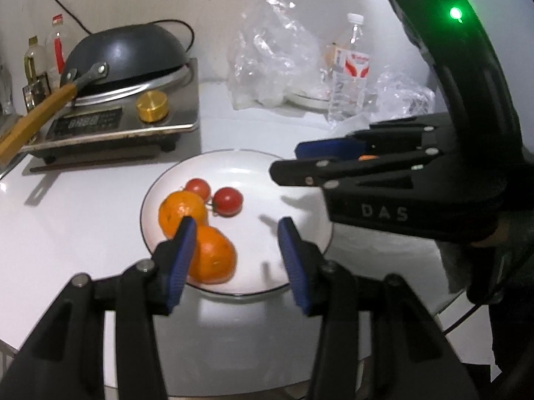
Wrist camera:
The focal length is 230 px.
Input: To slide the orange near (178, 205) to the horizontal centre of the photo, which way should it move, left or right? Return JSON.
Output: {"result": "right"}
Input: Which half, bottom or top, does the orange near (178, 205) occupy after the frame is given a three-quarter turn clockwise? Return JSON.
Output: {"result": "bottom"}
